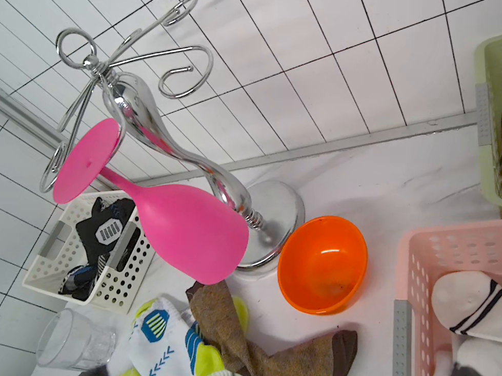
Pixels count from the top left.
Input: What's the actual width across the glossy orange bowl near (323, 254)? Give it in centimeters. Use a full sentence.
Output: The glossy orange bowl near (323, 254) has a width of 10.0 cm.
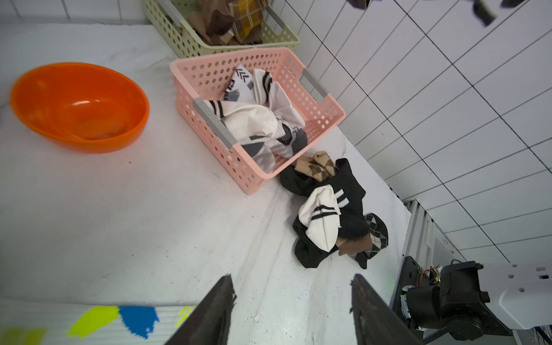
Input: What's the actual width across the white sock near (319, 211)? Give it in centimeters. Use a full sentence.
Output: The white sock near (319, 211) has a width of 6.4 cm.
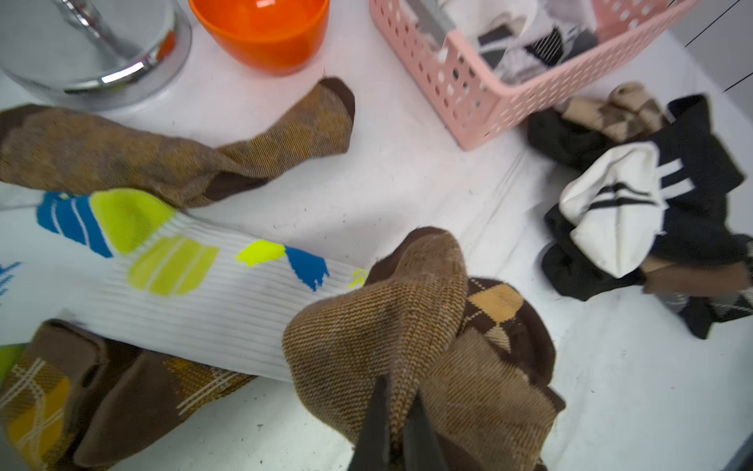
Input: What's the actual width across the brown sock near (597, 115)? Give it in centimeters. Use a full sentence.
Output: The brown sock near (597, 115) has a width of 2.8 cm.
